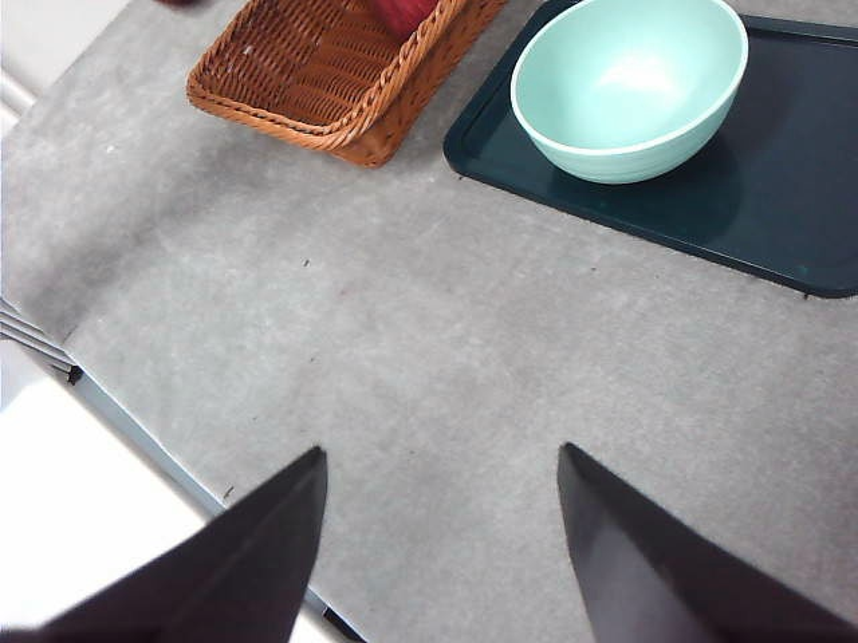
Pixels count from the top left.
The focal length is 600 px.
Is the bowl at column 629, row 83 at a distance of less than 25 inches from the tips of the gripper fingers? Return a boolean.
True
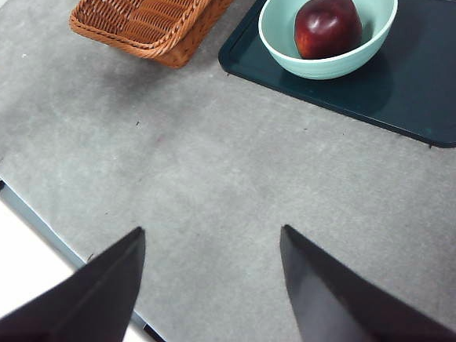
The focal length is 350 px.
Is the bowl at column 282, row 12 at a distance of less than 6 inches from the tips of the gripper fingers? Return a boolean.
False
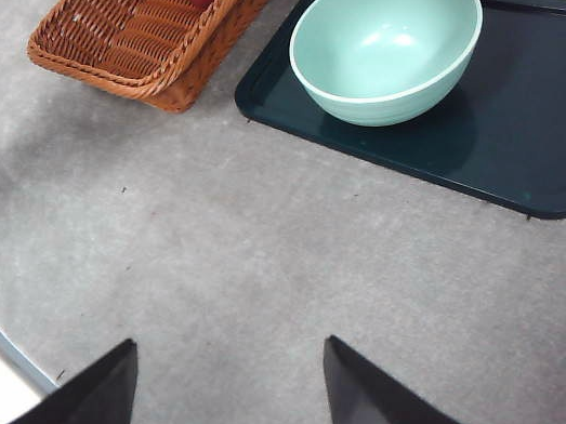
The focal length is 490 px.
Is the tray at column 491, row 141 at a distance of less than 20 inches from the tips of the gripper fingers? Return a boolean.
True
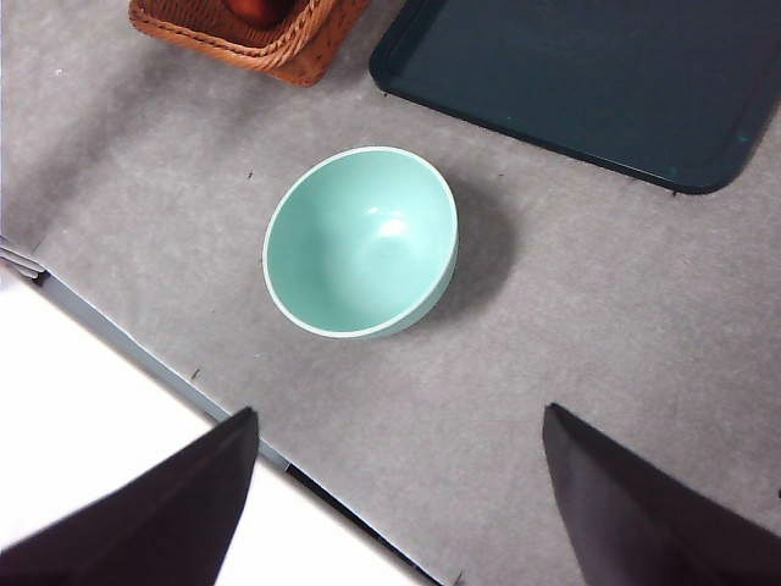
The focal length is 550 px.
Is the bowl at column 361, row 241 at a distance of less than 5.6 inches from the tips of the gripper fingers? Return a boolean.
False
